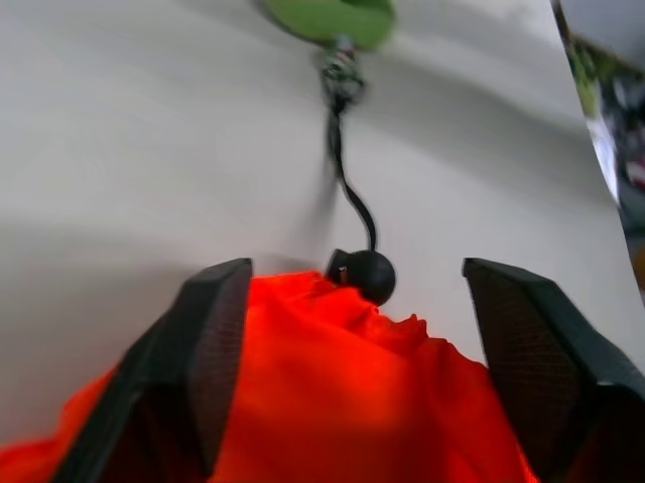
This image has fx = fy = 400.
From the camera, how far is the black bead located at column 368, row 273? Close to 10.4 cm.
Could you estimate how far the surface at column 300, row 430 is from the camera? Depth: 8.6 cm.
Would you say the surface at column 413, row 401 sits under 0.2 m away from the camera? Yes.
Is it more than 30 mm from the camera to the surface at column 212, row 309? Yes.
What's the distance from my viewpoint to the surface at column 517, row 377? Looks like 7.7 cm.
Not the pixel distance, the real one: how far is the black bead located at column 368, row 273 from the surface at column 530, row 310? Around 4.1 cm.
